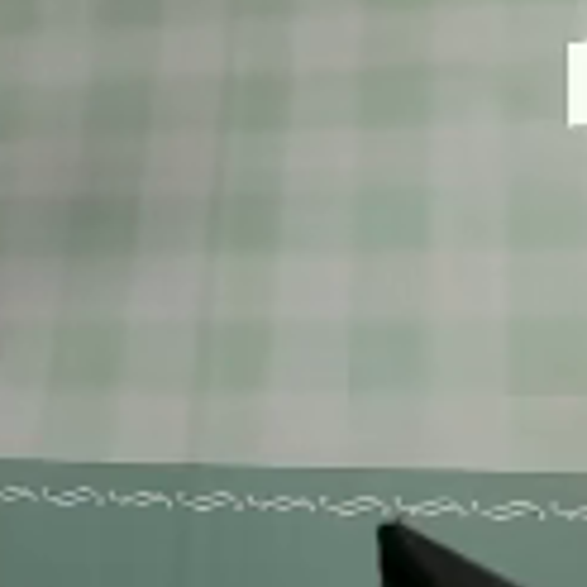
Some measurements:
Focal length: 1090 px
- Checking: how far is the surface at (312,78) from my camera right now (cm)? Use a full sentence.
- The z-distance from the camera to the surface at (312,78) is 63.9 cm.
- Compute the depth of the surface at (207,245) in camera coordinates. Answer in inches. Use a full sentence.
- In camera coordinates, the surface at (207,245) has a depth of 23.6 in.
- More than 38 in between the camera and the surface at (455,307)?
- no
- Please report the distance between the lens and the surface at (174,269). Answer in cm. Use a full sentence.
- The camera is separated from the surface at (174,269) by 59.5 cm.
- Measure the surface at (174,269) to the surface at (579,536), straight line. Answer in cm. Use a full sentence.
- The direct distance between the surface at (174,269) and the surface at (579,536) works out to 24.5 cm.
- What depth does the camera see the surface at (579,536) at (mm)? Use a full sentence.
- In this image, the depth of the surface at (579,536) is roughly 510 mm.
